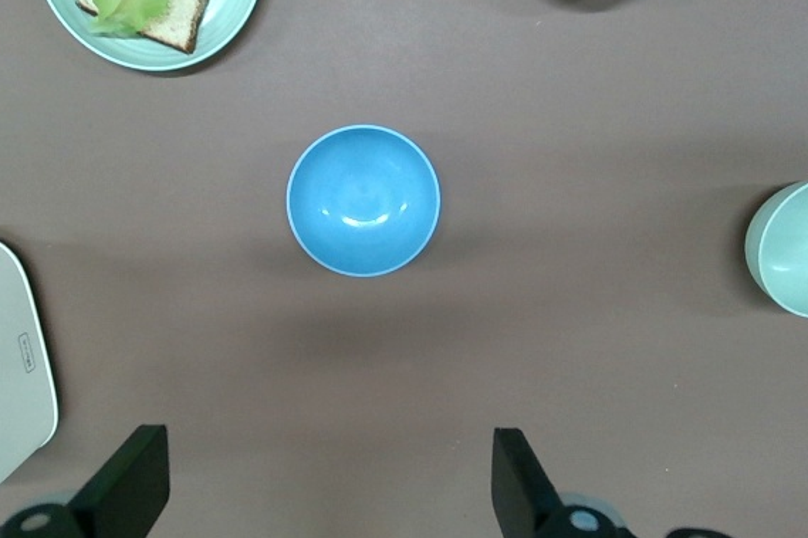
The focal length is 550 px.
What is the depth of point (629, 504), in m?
0.599
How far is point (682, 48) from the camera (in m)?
0.513
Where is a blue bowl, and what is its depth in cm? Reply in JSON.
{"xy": [361, 186], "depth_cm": 51.9}
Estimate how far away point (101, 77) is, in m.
0.514
